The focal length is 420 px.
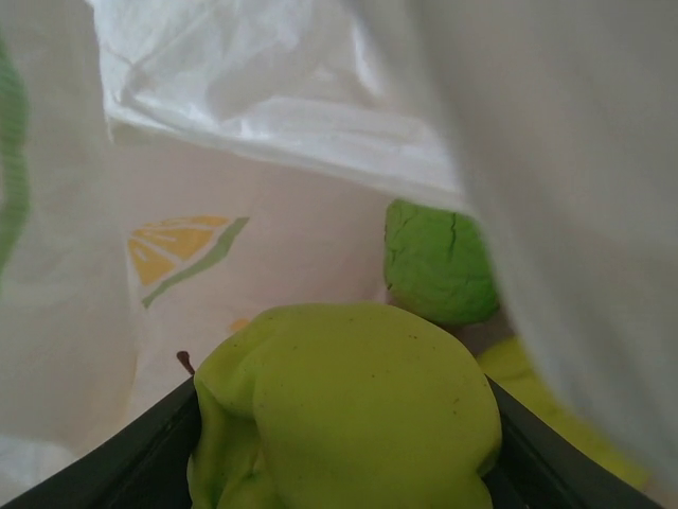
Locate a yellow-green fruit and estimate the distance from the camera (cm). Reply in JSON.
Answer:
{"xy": [344, 407], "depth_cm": 7.6}

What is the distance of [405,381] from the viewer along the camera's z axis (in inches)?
3.01

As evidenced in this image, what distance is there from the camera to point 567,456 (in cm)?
7.2

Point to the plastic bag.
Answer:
(266,118)

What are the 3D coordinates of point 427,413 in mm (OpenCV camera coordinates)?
(16, 29, 74)

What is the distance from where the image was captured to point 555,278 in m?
0.255

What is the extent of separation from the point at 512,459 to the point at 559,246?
195 mm

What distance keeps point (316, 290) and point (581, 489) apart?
0.679 feet

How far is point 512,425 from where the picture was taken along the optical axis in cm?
8.1

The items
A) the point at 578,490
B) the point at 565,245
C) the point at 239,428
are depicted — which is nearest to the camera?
the point at 578,490

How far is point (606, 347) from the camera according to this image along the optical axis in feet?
0.805

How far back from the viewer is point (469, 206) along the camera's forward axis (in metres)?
0.201

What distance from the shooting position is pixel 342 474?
0.074 meters

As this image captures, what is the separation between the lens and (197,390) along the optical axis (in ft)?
0.294

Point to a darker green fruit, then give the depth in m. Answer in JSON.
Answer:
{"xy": [440, 260], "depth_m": 0.187}

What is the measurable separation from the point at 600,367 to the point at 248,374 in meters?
0.239

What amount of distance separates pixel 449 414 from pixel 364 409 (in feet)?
0.050

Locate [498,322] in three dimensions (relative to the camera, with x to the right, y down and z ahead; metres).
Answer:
(0.084, 0.037, 0.217)

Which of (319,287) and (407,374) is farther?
(319,287)

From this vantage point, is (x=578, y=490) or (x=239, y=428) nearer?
(x=578, y=490)
